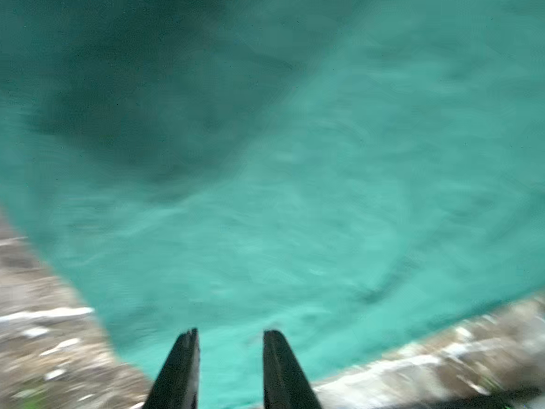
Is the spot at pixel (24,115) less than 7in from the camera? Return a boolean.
True
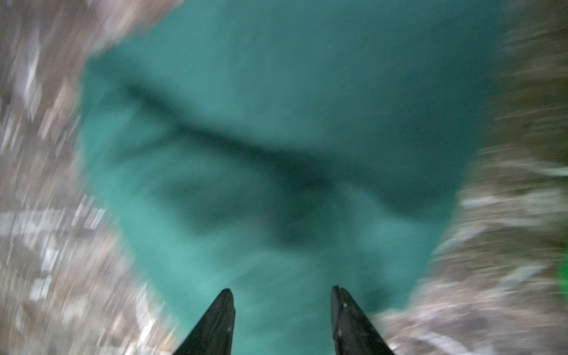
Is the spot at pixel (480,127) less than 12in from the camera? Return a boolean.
True
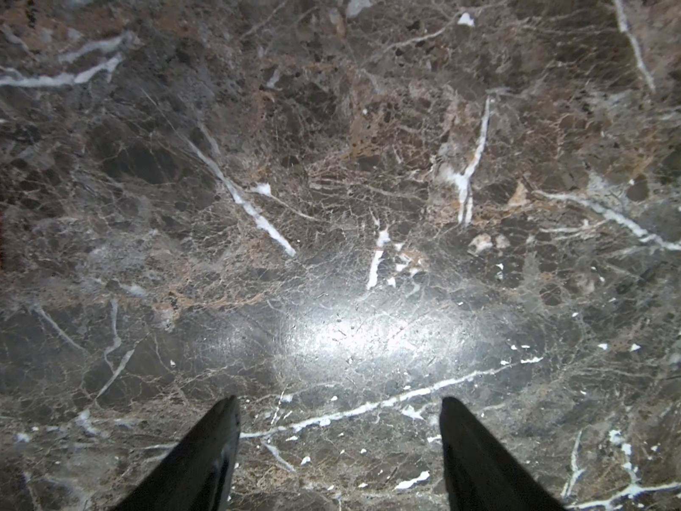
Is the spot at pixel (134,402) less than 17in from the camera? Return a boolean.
True
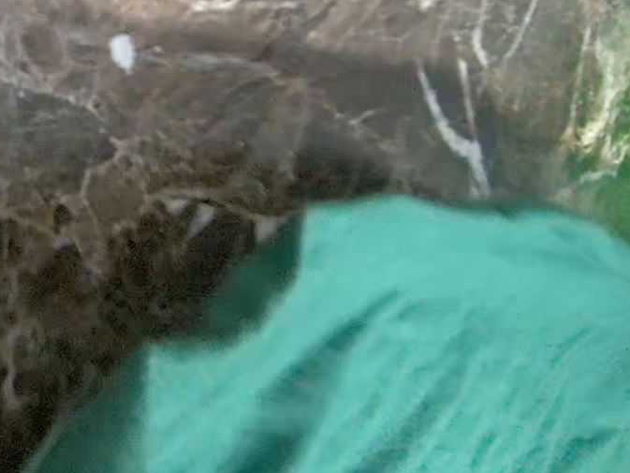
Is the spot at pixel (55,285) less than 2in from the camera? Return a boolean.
False
